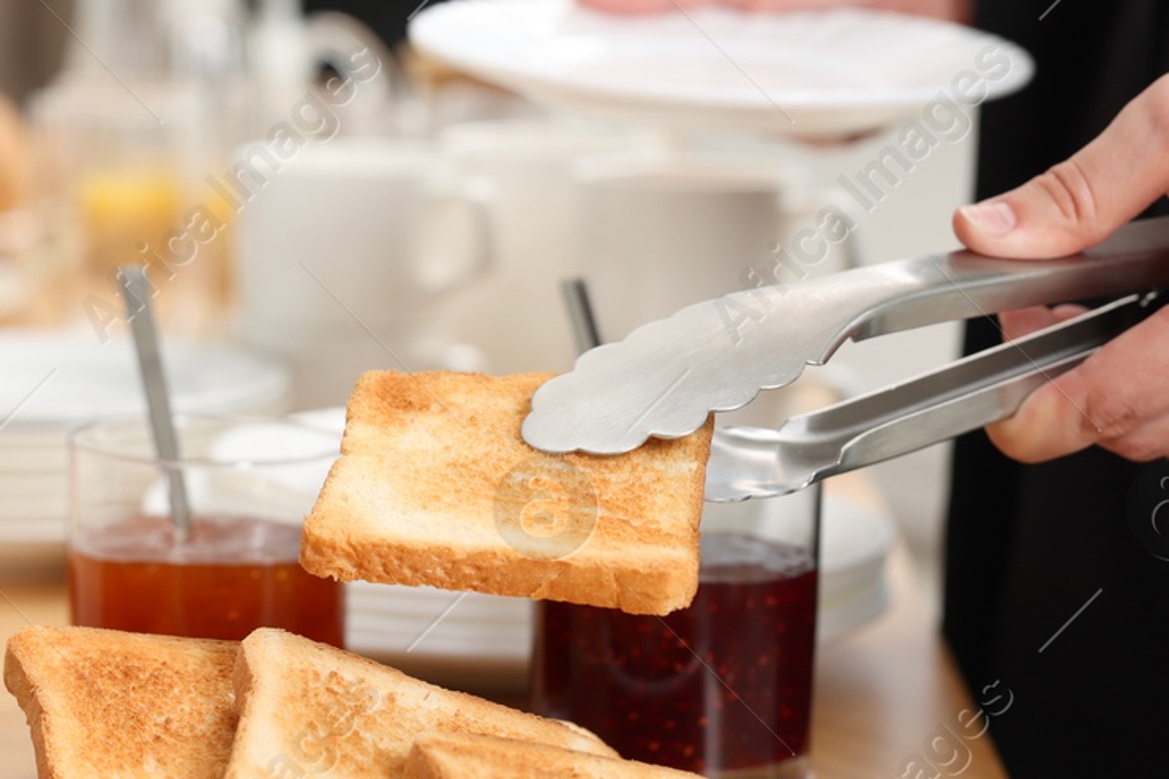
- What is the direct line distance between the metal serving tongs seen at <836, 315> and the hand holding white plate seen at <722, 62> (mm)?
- 375 mm
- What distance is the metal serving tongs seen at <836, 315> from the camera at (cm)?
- 84.6 cm
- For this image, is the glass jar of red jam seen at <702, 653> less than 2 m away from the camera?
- yes
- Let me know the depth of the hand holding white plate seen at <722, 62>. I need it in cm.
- 121.3 cm
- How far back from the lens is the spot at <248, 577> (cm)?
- 96.0 cm
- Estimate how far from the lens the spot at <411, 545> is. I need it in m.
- 0.827 m
